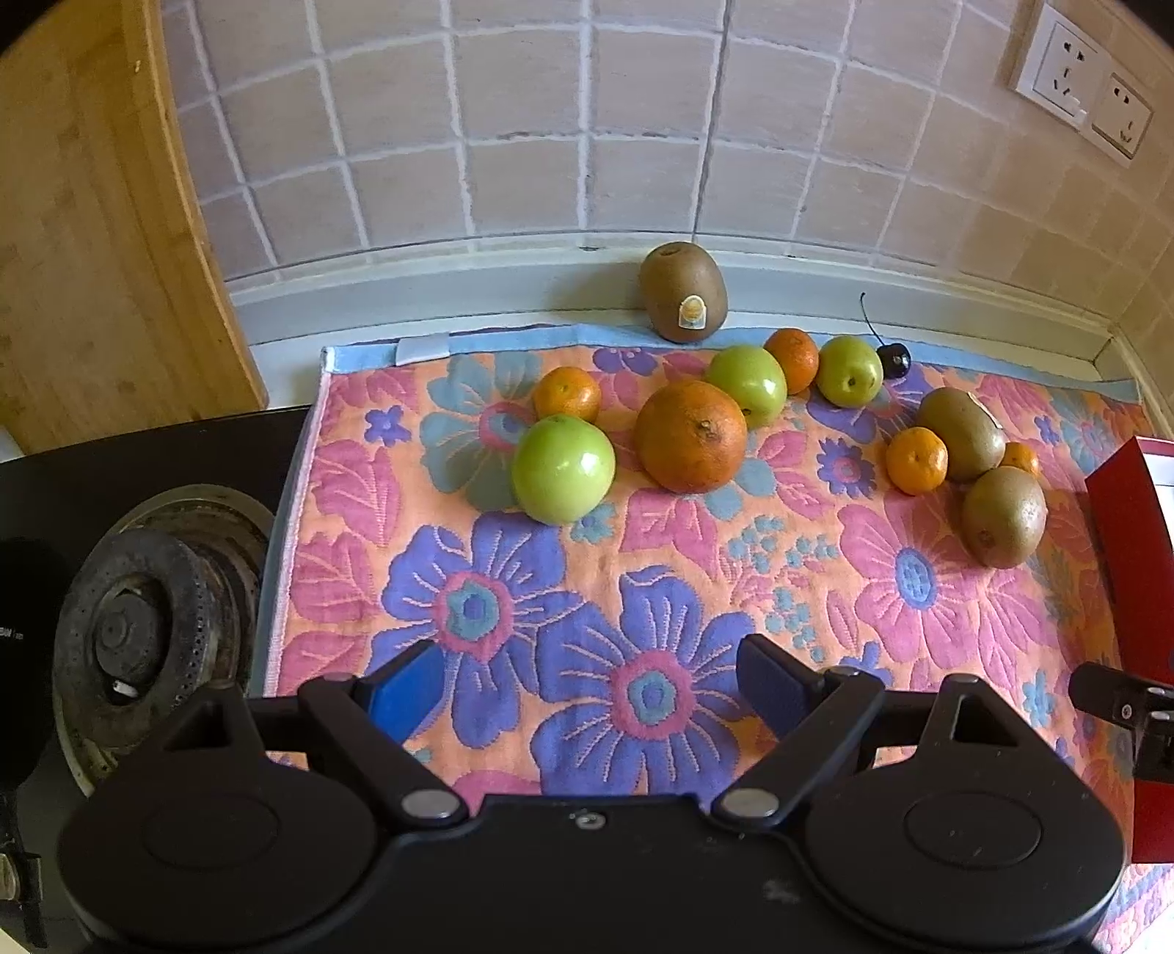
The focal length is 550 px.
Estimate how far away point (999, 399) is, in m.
0.347
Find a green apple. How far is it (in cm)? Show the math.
Pixel: (564, 461)
Opposite edges: (536, 519), (585, 421)
Size in the image = √((585 - 536)² + (519 - 421)²) = 110 px
True size ≈ 5.3 cm
Depth = focal length × true size / size in the image = 550 × 5.3 / 110 = 26.5 cm
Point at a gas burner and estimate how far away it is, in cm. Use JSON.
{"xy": [156, 617], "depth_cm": 21.1}
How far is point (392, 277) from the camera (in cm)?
33.6
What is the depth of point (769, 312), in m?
0.387
